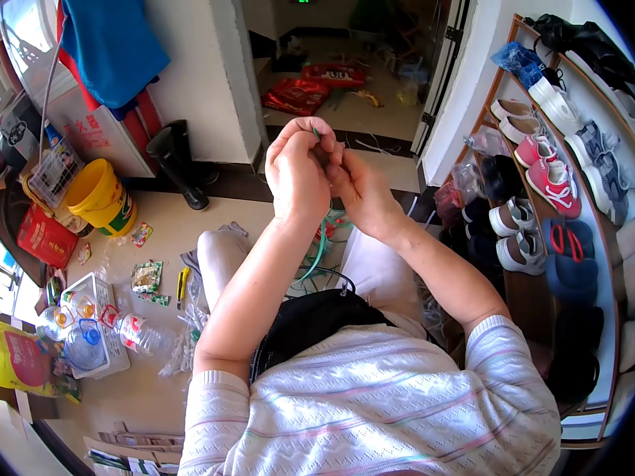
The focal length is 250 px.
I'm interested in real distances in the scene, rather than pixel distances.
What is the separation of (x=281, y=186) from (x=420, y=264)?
0.588ft

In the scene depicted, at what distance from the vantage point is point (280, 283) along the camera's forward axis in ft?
0.85

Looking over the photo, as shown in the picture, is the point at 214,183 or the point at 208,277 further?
the point at 214,183

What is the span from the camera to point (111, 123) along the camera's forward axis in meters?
0.64

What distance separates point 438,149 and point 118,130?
1366mm

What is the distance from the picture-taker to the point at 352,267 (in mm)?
572

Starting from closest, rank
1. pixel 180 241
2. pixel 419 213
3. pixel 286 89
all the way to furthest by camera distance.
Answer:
pixel 180 241
pixel 419 213
pixel 286 89

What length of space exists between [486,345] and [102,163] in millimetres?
1426

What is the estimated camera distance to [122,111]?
56.5cm

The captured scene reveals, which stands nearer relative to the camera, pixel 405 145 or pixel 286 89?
pixel 405 145

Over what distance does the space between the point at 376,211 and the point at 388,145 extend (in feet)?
3.83

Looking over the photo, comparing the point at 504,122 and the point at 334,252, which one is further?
the point at 334,252

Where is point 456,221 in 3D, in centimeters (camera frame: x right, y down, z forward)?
(58.6, -6.4, 90.9)

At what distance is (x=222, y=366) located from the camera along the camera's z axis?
24.0cm

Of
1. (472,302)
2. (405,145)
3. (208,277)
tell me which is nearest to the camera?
(472,302)

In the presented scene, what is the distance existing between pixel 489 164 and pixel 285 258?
0.74 metres

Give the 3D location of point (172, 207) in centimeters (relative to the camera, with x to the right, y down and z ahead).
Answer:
(-72.6, -14.9, 106.6)

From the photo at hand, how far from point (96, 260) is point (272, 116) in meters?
1.44

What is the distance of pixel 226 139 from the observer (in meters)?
0.96

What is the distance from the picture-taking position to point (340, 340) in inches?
12.71

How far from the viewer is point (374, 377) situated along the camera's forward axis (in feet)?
0.70

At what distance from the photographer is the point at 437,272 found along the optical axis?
266 mm

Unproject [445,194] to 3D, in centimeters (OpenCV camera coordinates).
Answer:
(55.9, -18.2, 95.1)
